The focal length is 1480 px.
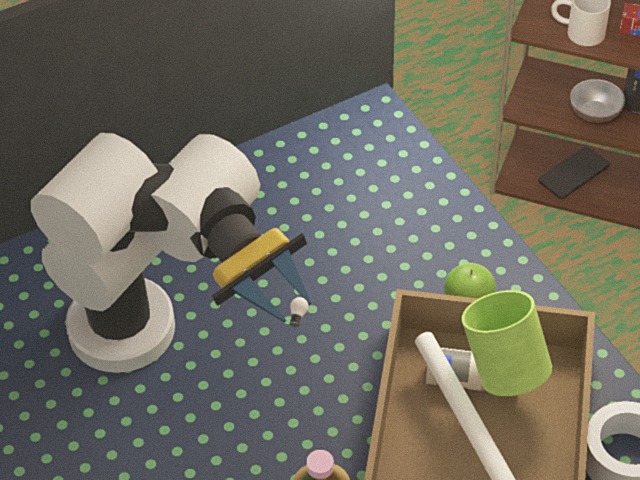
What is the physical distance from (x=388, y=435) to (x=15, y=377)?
503 mm

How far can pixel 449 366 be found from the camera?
6.157 ft

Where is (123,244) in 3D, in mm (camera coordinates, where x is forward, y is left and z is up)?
(1826, 243, -6)

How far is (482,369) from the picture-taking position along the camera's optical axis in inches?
72.16

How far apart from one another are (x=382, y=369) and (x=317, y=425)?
0.122 metres

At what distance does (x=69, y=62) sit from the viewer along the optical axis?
76.75 inches

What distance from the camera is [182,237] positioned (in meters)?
1.808

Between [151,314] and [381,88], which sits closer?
[151,314]

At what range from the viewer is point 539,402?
1921 millimetres

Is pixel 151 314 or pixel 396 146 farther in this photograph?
pixel 396 146

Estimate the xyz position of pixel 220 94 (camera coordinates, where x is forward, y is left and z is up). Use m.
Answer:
(2.139, 0.144, 0.210)

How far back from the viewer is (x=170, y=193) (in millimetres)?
1777

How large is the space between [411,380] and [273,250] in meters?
0.310

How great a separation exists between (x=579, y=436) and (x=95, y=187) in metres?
0.665

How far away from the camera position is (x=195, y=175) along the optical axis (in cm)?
179.5

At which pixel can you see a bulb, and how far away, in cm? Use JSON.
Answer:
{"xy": [297, 311], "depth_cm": 170.9}

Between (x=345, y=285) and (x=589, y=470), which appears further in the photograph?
(x=345, y=285)

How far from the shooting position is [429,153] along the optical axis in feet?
7.264
